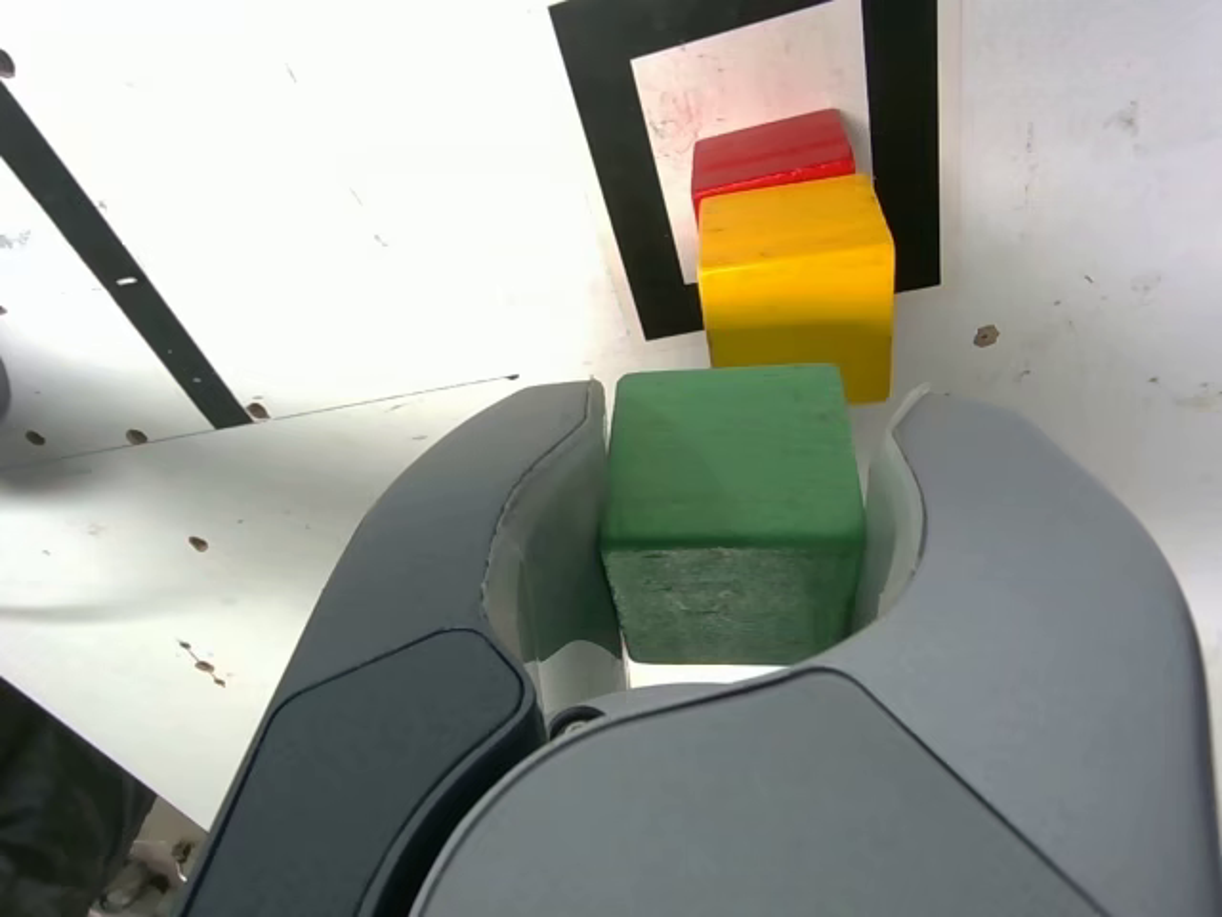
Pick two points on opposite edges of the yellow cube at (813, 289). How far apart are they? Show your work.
Physical size ~ 3.9 cm
Edge pixels: (699, 289), (892, 289)
Size in pixels = 892 - 699 = 193 px
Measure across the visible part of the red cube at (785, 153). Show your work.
Physical size ~ 4.0 cm
Edge pixels: (692, 181), (846, 136)
Size in pixels = sqrt((846 - 692)**2 + (181 - 136)**2) = 160 px
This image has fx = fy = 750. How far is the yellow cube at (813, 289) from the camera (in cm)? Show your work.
Depth = focal length * physical size / size in pixels = 750 * 3.9 / 193 = 15.2 cm
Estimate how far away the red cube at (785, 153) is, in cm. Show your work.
Depth = focal length * physical size / size in pixels = 750 * 4.0 / 160 = 18.8 cm
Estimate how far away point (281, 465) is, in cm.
32.3
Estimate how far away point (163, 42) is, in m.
0.216
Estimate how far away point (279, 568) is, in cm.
37.1
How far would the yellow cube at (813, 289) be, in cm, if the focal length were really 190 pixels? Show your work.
Depth = focal length * physical size / size in pixels = 190 * 3.9 / 193 = 3.8 cm
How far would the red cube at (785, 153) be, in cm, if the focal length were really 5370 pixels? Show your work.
Depth = focal length * physical size / size in pixels = 5370 * 4.0 / 160 = 134.2 cm
